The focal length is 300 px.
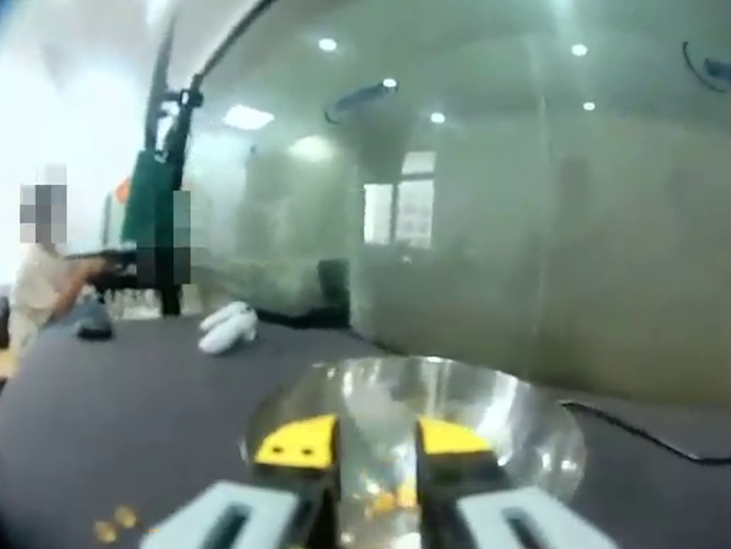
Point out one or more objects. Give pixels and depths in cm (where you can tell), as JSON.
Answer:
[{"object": "bowl", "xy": [535, 428], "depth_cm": 15.4}, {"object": "thin black cable", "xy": [696, 458]}, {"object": "seated person", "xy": [44, 272]}]

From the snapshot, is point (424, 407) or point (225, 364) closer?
point (424, 407)

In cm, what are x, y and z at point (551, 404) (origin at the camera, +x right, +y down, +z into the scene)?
(12.8, 9.0, 16.4)

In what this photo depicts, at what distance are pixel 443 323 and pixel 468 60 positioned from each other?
501mm

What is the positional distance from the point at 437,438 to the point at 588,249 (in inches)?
15.47

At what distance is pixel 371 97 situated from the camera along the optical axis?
1.950 feet

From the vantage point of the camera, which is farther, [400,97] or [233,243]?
[233,243]

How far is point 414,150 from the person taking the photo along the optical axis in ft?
1.755

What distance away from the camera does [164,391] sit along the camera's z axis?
303 mm

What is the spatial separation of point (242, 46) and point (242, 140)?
2.572ft

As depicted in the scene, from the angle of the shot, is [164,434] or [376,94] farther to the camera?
[376,94]

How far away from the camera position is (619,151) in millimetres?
280

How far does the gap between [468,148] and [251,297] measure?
90.7 centimetres

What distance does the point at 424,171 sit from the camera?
52.5 centimetres

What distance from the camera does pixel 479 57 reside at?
41.0cm

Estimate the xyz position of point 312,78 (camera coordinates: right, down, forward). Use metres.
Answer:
(-0.165, -0.585, 0.747)

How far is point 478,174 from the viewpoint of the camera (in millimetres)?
451

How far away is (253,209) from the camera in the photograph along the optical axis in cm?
102.2
